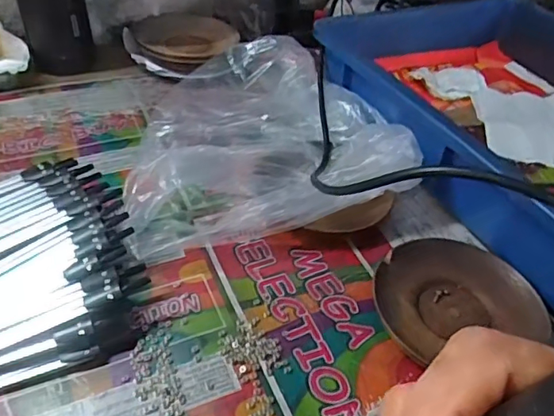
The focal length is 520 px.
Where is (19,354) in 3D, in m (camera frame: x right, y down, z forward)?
(-0.152, 0.086, 0.305)

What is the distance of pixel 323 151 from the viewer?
18.47 inches

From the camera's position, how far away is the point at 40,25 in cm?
53.1

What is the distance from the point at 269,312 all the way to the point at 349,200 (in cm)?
10.9

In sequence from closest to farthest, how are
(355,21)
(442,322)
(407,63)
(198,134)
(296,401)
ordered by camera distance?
(296,401) < (442,322) < (198,134) < (355,21) < (407,63)

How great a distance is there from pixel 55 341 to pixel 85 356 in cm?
2.0

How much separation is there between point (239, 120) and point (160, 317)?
8.85 inches

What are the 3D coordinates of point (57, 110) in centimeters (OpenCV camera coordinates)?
(-21.7, -9.6, 51.2)

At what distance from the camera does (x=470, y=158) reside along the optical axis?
0.376 meters

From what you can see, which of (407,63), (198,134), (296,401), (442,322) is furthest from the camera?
(407,63)

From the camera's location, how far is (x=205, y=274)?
0.376 metres

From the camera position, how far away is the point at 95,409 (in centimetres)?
29.7

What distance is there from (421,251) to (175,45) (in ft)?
1.264

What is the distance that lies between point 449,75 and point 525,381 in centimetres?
52.7

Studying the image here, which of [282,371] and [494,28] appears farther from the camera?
[494,28]

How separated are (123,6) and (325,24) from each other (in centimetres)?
24.8

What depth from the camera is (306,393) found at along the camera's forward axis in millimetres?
314

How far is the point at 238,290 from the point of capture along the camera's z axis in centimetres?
36.6

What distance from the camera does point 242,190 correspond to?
16.68 inches

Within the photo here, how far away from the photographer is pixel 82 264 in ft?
1.101

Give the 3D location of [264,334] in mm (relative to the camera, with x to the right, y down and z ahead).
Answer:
(-8, 84, 341)
